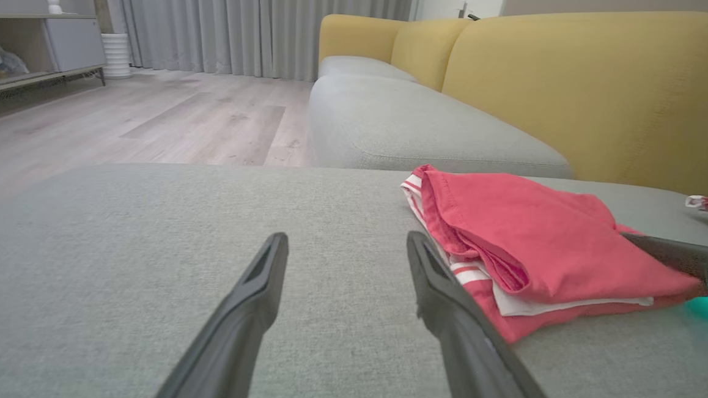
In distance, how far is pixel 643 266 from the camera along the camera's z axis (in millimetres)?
208

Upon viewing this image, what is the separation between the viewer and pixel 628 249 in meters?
0.220

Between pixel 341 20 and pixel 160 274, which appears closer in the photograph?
pixel 160 274

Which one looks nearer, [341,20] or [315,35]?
[341,20]

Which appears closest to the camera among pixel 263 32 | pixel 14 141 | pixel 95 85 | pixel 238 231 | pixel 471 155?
pixel 238 231

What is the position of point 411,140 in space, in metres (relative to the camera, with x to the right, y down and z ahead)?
(0.119, -0.121, 0.634)

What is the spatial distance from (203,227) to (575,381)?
280 millimetres

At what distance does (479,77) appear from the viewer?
1244mm

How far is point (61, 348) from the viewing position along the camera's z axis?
14.6cm

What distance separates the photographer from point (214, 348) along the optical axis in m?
0.059

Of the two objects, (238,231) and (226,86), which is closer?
(238,231)

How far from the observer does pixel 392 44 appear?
2.577m

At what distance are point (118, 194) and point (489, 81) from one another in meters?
1.238

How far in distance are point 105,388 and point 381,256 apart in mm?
183

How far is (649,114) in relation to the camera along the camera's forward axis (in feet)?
1.980

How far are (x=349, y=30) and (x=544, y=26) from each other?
196.3cm

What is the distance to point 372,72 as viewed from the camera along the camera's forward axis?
1825 mm

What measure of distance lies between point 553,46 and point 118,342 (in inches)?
44.14

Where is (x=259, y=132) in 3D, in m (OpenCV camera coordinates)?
(-0.528, -0.373, 1.675)

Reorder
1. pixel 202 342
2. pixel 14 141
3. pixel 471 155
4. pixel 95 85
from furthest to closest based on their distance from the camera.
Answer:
pixel 95 85, pixel 14 141, pixel 471 155, pixel 202 342

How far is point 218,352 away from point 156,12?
4049mm

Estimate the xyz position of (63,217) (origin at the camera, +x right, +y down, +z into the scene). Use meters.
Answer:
(-0.261, 0.016, 0.251)

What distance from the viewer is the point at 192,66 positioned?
10.762 ft
